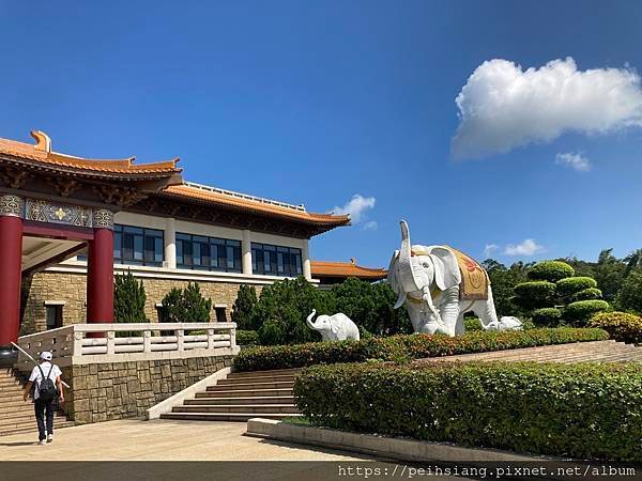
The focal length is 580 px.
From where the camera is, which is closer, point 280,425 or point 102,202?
point 280,425

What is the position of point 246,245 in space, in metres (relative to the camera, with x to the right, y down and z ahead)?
(-3.29, 0.21, 25.45)

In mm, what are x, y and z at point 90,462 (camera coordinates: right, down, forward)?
(-2882, 2775, 7195)

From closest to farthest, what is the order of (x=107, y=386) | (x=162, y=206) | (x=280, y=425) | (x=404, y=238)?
(x=280, y=425) < (x=107, y=386) < (x=404, y=238) < (x=162, y=206)

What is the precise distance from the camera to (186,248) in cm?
2341

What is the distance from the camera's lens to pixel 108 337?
508 inches

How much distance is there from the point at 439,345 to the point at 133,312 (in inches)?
409

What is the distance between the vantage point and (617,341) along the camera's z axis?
877 inches

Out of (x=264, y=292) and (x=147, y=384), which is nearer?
(x=147, y=384)

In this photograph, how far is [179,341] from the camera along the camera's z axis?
14227 mm

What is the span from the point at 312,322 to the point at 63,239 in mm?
7223

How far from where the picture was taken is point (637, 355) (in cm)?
1836

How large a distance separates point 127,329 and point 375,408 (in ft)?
26.1

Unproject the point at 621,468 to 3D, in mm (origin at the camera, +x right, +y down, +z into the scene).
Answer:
(2532, 1927, 4855)

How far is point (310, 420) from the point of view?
8148 millimetres

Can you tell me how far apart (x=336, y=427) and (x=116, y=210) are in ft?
35.3

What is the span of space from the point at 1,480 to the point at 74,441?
308 centimetres

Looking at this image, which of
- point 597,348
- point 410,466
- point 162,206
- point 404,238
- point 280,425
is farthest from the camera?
point 162,206

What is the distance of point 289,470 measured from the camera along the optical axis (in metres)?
6.02

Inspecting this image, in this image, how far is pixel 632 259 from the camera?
58.8m

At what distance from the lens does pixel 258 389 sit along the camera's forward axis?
1239cm

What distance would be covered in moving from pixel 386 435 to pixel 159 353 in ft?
27.1

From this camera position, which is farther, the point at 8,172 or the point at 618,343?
the point at 618,343
